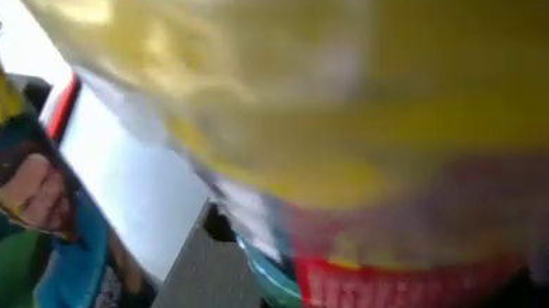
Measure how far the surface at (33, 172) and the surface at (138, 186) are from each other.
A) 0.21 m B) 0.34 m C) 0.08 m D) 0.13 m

D

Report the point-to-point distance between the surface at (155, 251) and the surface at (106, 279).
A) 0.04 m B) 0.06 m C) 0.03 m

B

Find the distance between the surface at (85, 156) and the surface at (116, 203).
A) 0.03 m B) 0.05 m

B

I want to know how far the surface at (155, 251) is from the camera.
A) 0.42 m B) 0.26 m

B

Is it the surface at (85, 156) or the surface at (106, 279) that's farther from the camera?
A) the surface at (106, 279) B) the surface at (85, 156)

B

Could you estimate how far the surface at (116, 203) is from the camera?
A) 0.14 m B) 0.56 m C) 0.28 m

C

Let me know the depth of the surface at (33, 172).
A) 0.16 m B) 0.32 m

A

